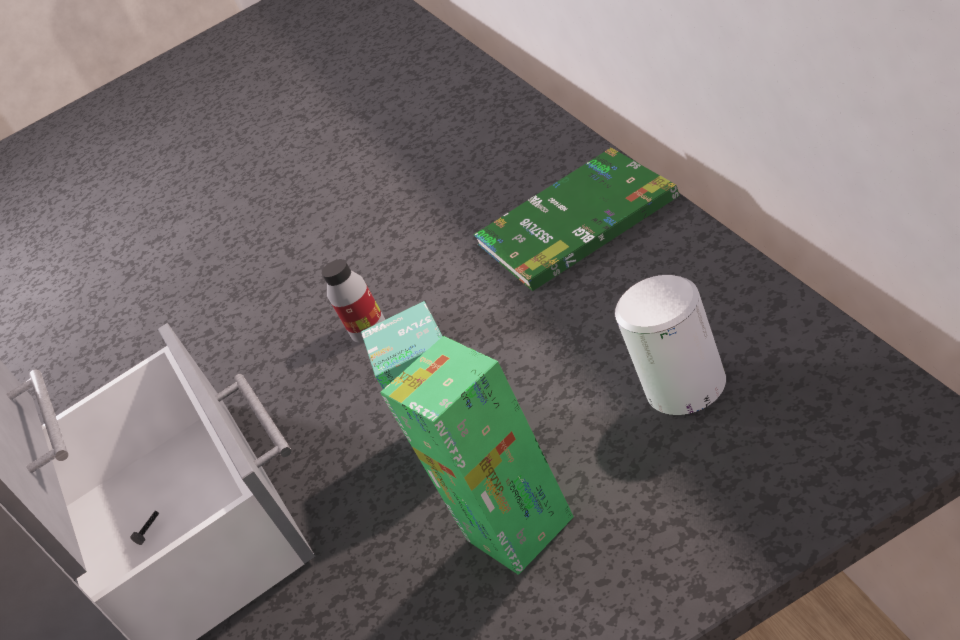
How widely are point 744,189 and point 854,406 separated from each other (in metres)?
0.376

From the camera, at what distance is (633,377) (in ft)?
3.519

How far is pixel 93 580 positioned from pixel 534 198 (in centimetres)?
64.5

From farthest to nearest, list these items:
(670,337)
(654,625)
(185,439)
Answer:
(185,439) > (670,337) > (654,625)

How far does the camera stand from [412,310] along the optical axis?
1050 millimetres

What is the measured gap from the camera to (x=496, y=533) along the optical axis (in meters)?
0.911

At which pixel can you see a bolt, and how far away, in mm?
(139, 535), 1133 mm

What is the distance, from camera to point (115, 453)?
4.060 ft

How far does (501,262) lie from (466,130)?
0.343m

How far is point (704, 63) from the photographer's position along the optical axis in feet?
3.841

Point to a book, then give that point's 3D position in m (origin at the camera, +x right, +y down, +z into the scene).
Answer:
(575, 217), at (0.109, -0.117, 1.284)

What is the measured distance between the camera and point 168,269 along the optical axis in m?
1.586

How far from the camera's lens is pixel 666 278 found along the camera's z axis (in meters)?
0.987

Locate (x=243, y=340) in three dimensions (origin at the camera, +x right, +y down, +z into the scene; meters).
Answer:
(-0.288, 0.025, 1.375)

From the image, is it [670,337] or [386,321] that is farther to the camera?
[386,321]

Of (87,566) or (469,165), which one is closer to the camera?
(87,566)

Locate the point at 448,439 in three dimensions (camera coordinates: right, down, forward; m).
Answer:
(-0.024, 0.090, 0.847)

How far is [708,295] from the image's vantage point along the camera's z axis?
112.2 centimetres

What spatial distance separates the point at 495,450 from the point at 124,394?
1.690 ft
